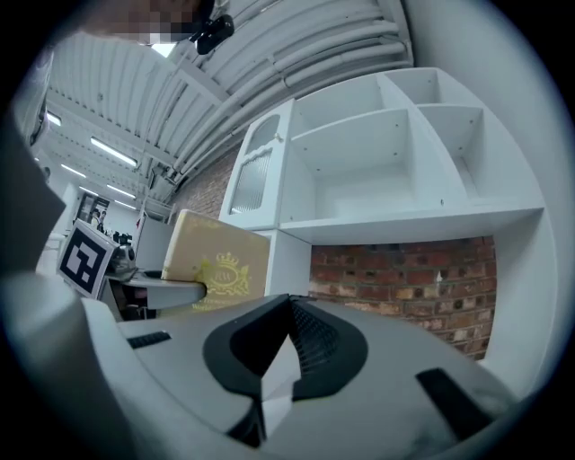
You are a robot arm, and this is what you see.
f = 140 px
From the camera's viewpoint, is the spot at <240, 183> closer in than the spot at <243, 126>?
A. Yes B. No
A. Yes
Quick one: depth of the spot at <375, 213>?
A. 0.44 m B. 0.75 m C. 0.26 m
A. 0.44 m
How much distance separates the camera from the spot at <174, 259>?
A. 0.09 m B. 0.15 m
B. 0.15 m
